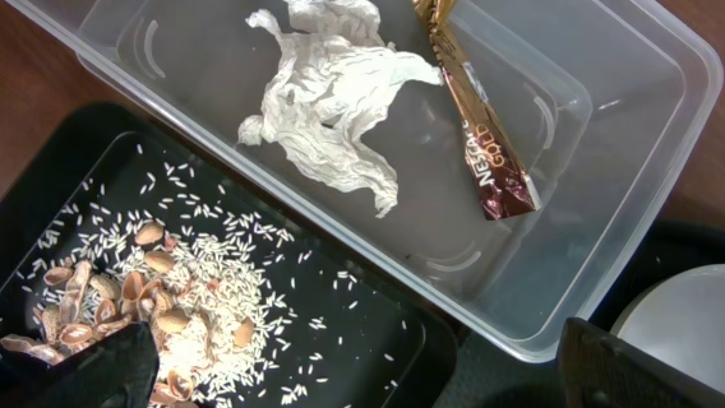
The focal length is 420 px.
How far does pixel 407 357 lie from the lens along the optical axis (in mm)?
287

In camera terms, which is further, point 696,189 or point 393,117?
point 696,189

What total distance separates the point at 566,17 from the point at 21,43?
34.7 centimetres

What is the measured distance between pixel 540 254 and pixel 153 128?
0.263 metres

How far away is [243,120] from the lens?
0.911 ft

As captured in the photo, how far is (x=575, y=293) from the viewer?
0.656ft

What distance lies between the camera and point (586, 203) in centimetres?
24.5

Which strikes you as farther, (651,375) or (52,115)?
(52,115)

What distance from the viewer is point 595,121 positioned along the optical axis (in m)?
0.292

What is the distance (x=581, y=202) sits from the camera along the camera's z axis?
0.253m

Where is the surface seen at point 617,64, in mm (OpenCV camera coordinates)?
(155, -85, 249)

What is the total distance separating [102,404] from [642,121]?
0.276 m

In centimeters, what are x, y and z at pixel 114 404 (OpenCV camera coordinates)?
(-4.9, 4.0, 8.2)

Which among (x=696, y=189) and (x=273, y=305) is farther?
(x=696, y=189)

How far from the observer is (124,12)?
0.887 feet

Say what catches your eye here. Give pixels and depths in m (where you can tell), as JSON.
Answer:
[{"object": "clear box", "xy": [640, 131]}, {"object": "food scraps", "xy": [183, 296], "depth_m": 0.267}, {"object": "gold-brown wrapper", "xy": [475, 120], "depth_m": 0.268}, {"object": "shallow black tray", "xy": [28, 221], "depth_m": 0.256}, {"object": "white tissue", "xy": [328, 100], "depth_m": 0.247}]

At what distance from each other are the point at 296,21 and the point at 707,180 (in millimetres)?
334

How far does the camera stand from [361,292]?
0.935 ft
